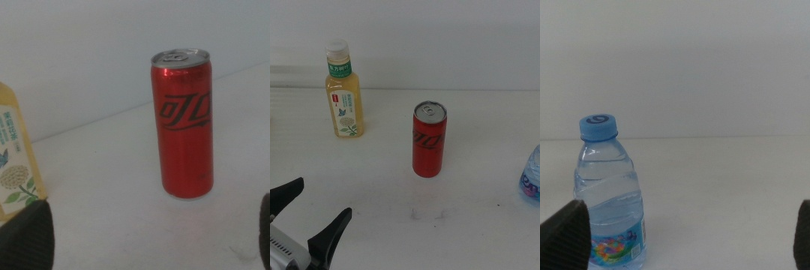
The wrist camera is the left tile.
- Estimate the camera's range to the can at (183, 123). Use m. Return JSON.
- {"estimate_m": 0.308}
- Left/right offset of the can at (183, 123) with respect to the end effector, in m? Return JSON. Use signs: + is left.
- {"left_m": -0.032}
